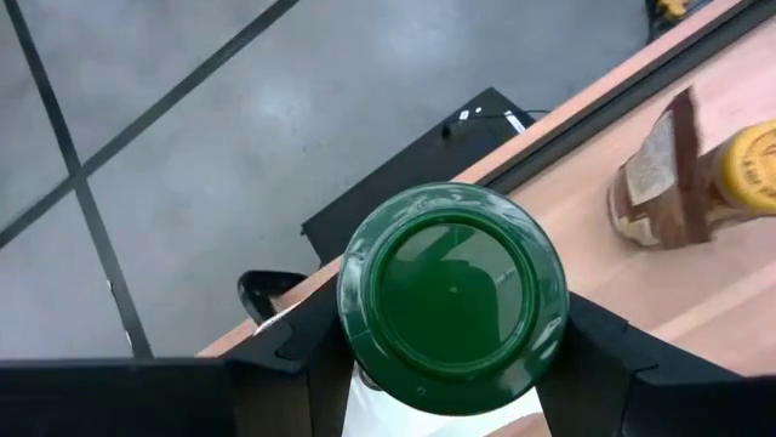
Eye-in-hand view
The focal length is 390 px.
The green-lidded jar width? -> 4.2 centimetres
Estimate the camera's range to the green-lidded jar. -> 7.0 centimetres
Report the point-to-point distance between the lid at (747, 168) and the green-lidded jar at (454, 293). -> 21.5 centimetres
